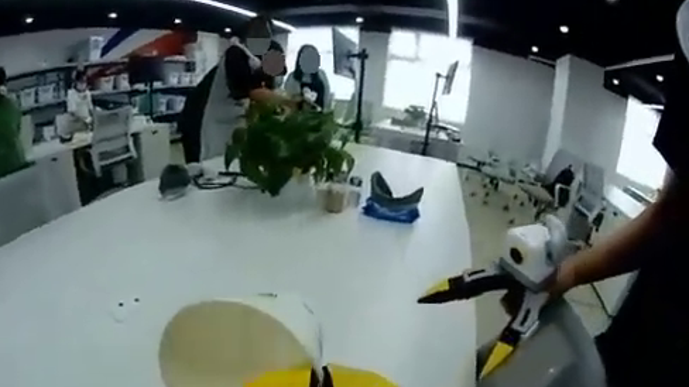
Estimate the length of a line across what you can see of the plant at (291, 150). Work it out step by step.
Real size ≈ 36.5 cm
Opposite edges: (228, 145), (351, 156)
Size in the image = √((351 − 228)² + (156 − 145)²) = 123 px
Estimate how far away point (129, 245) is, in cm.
63.9
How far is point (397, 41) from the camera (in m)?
4.858
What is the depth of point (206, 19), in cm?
495.1
